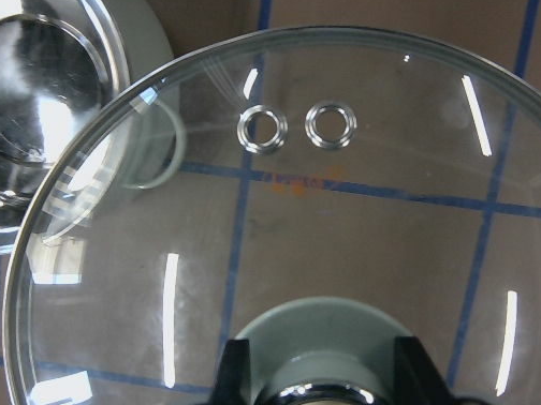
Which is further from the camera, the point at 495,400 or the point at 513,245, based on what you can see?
the point at 513,245

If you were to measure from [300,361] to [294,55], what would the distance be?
4.45 inches

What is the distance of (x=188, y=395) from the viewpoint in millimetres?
263

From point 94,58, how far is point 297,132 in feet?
0.917

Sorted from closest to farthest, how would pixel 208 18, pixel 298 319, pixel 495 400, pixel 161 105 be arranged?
pixel 298 319 < pixel 161 105 < pixel 495 400 < pixel 208 18

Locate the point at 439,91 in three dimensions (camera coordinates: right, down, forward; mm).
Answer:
(67, -44, 192)

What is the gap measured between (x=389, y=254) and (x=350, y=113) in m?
0.232

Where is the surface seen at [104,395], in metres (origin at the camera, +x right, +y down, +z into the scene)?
(-0.073, 0.086, 0.226)

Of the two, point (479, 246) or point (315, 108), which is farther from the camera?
point (479, 246)

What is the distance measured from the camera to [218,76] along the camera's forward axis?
0.648 feet

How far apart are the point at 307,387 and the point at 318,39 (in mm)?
123

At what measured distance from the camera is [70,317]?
22.2cm

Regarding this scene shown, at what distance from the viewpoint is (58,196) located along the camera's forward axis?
0.208 meters

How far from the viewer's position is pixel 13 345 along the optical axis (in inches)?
8.23

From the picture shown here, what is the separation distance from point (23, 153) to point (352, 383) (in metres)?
0.414

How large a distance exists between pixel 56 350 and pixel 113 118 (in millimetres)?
103

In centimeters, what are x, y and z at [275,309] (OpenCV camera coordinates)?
(0.2, 3.5, 16.3)

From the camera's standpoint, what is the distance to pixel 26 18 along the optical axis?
16.60 inches

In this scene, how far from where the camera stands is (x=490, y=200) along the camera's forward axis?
424mm

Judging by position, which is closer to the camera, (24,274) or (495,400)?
(24,274)

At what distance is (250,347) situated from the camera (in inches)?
6.00

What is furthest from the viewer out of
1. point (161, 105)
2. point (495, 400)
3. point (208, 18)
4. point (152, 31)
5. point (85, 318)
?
point (208, 18)

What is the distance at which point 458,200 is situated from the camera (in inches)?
16.89
